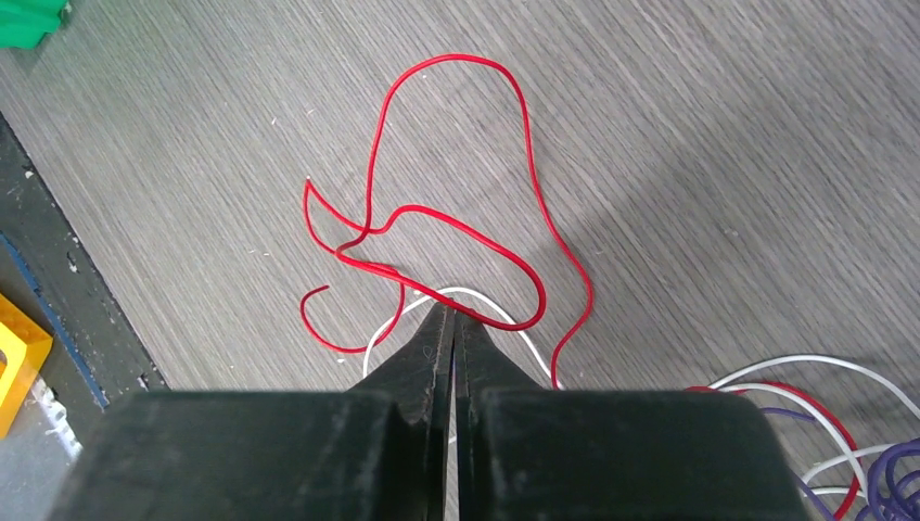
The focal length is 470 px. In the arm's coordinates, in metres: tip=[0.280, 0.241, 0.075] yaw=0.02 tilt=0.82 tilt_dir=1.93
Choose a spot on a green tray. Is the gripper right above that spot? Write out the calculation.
Green tray: at (29, 27)
Spot straight below the gripper: (504, 284)
Gap right in the picture ≈ -0.283 m
Gap up in the picture ≈ 0.139 m
Picture right, in the arm's axes = (cos(yaw), sin(yaw)) = (cos(0.02), sin(0.02)) = (1.000, 0.020)
Picture up, in the arm's axes = (-sin(yaw), cos(yaw)) = (-0.020, 1.000)
Move = gap right × picture right + gap up × picture up = -0.283 × (1.000, 0.020) + 0.139 × (-0.020, 1.000) = (-0.286, 0.133) m
New position = tip + move = (0.280, 0.241) + (-0.286, 0.133) = (-0.006, 0.374) m
Distance to move = √((-0.286)² + 0.133²) = 0.315 m
Lined up (within 0.02 m)? 0.315 ≥ 0.02, so no
